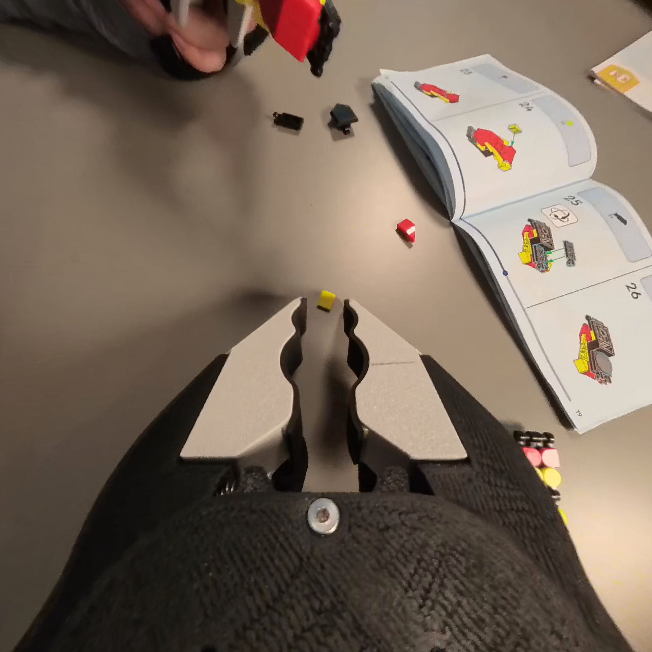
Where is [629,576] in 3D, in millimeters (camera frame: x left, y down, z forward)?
(-133, 110, 120)

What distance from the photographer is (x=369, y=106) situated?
0.206m

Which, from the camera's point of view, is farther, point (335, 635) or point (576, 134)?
point (576, 134)

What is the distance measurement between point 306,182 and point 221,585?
0.651ft

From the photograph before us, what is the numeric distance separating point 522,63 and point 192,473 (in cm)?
34.6

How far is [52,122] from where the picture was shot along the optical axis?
7.91 inches

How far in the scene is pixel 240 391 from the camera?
8.2 centimetres

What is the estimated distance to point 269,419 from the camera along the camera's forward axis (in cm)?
7.3

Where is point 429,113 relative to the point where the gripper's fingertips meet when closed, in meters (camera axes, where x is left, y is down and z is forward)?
(-0.067, -0.124, 0.024)

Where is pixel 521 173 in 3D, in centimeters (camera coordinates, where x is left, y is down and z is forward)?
(-12.1, -9.5, 16.9)

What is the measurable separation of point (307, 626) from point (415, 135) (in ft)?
0.759

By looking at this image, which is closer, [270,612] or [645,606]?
[270,612]

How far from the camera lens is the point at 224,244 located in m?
0.171

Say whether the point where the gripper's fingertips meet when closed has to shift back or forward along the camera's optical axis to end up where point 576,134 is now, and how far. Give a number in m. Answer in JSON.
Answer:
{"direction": "forward", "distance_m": 0.020}

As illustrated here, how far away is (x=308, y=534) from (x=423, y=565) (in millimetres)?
19

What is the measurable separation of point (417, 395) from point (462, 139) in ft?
0.550

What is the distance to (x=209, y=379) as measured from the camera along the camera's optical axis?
0.281ft

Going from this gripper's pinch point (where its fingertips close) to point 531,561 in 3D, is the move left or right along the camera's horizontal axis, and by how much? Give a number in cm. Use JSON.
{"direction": "right", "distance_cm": 3.6}

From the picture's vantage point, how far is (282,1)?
0.312 feet

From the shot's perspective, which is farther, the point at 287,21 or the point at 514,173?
the point at 514,173

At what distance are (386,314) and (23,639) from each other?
0.495ft

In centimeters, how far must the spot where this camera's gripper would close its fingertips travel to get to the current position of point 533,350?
11.5

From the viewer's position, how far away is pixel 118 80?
0.214 m

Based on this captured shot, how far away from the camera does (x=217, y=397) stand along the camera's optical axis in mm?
79

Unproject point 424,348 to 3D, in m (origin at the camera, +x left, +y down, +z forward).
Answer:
(-0.055, 0.013, 0.151)

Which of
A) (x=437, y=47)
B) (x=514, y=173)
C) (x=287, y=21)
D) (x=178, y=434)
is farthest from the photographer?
(x=437, y=47)

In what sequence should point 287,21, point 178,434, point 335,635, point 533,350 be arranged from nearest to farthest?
point 335,635, point 178,434, point 287,21, point 533,350
